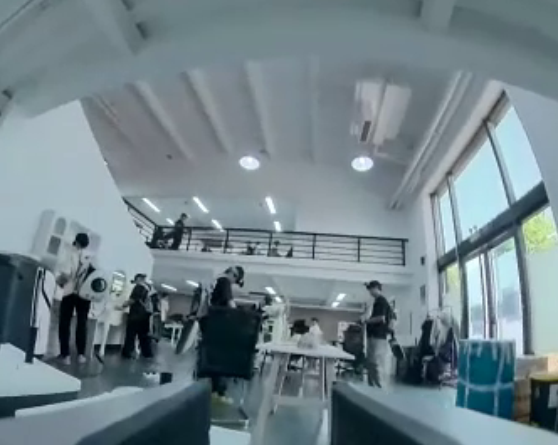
whether the surface at (387,244) is farther from the viewer than the surface at (47,387)
(Y/N) -> Y
Depth of the surface at (484,336) from the viewer? Reply in plain English. -> Roughly 3.4 metres from the viewpoint.
Checking: how far is the surface at (414,185) from my camera right now? Reply in plain English. -> Depth: 6.2 metres.
Find the distance between the surface at (66,256) and the camera. Reply in plain English. -> About 3.0 metres.
How far away does the surface at (437,113) sit from the point where this was shot? Reply in plain English. -> The camera is 4.4 metres from the surface at (437,113).
In three-dimensional space, how far apart are the surface at (454,313) and the surface at (437,113)? Reply in plain English. -> Around 4.0 metres, point to point.
